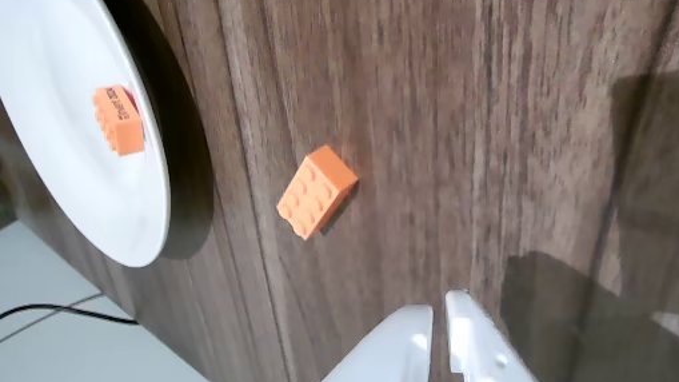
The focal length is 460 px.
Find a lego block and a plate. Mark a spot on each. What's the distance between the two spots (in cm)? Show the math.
Lego block: at (318, 191), depth ~ 16.5 cm
Plate: at (54, 30), depth ~ 27.3 cm
Difference in the image plane ~ 19.1 cm
Depth difference = 27.3 - 16.5 = 10.8 cm
Total distance = sqrt(difference in the image plane**2 + depth difference**2) = sqrt(19.1**2 + 10.8**2) = 21.9 cm
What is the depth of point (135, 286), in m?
0.368
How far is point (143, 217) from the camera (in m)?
0.258
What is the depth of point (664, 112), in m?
0.099
